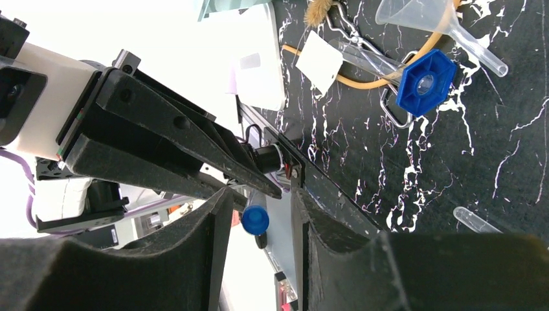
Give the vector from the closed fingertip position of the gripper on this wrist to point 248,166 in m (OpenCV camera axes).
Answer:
(-0.011, -0.012, 0.047)

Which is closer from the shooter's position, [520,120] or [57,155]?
[57,155]

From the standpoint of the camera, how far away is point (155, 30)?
0.695 m

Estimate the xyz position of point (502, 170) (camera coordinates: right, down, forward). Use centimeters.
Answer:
(18.2, 0.9, 22.3)

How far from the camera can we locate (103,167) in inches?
6.15

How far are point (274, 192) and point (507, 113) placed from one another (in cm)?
18.6

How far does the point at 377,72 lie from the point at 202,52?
0.593 m

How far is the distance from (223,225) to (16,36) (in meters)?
0.122

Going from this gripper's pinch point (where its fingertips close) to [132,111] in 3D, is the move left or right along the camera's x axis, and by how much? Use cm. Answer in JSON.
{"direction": "left", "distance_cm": 7.1}

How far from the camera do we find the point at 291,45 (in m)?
0.492

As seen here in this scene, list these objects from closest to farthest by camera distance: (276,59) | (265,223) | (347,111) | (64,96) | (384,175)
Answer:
(265,223) < (64,96) < (384,175) < (347,111) < (276,59)

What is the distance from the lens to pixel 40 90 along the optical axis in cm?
14.2

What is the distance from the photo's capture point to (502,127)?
0.215m

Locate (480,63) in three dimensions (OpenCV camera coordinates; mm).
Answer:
(162, -75, 218)

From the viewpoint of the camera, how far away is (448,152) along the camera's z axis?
26.2 cm

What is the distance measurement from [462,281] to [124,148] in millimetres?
176

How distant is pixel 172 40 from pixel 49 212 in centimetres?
50.7

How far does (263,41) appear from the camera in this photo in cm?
57.2

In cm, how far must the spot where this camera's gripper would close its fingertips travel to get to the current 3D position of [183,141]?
5.6

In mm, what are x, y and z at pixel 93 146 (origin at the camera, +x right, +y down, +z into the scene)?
(-97, -7, 149)

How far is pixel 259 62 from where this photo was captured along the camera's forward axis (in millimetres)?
614

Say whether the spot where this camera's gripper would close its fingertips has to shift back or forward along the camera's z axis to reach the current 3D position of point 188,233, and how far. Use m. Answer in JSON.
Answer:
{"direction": "back", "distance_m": 0.068}

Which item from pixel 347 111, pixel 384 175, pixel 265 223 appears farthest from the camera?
pixel 347 111

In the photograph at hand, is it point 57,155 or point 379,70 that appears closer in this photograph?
point 57,155

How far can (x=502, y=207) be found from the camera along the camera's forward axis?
229 millimetres

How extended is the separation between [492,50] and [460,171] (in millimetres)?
104
